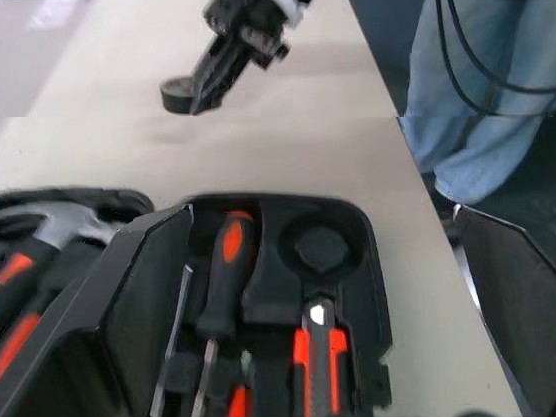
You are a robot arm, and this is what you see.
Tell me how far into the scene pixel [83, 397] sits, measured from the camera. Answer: About 6.3 cm
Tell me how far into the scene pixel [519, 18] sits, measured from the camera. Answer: About 72.5 cm
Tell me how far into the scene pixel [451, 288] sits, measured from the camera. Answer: About 25.7 cm
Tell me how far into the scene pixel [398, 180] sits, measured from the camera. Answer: About 32.4 cm
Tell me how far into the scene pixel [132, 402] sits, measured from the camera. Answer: About 7.0 cm
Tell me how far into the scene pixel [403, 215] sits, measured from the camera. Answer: About 29.9 cm
